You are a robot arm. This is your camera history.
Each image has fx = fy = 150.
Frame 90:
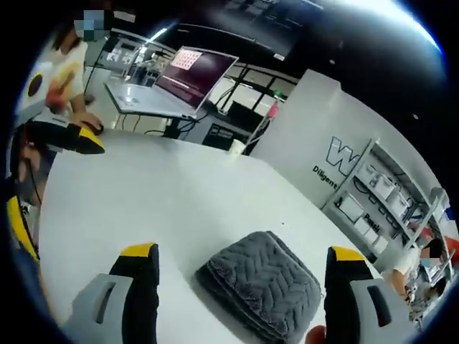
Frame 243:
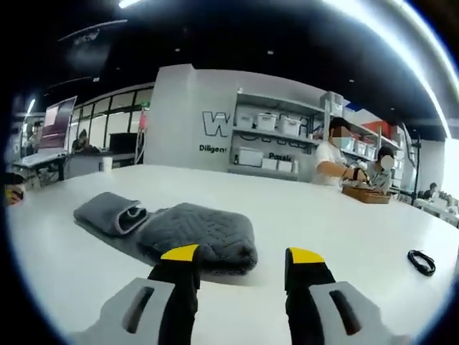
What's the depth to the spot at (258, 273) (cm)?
About 18.9 cm.

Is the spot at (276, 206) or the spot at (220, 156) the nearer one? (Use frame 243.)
The spot at (276, 206) is nearer the lens.

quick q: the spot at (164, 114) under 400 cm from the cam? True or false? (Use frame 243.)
True

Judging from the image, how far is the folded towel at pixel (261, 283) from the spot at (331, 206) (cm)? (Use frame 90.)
roughly 207.3 cm

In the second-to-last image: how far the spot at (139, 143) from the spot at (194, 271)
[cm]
Estimated: 40.0 cm.

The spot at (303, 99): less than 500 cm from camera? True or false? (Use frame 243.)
True

